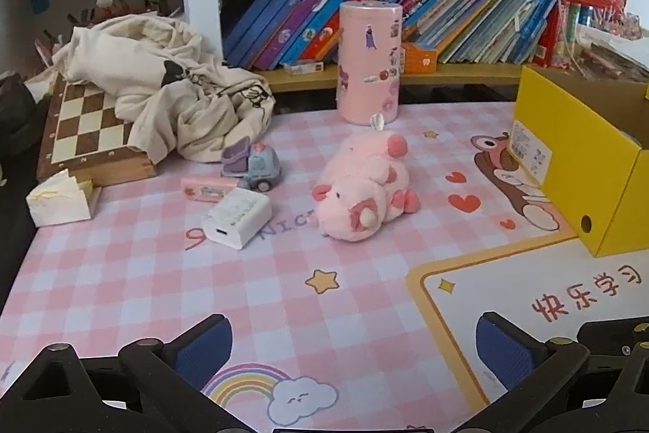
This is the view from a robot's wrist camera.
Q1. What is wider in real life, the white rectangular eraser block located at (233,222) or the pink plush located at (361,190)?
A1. the pink plush

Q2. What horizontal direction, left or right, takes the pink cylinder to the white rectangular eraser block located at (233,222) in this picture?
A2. left

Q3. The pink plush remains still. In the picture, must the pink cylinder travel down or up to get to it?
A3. down

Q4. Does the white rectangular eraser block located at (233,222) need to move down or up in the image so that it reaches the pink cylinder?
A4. up

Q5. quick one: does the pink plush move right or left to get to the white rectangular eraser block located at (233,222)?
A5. left

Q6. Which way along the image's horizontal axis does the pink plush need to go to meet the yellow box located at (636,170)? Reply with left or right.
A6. right

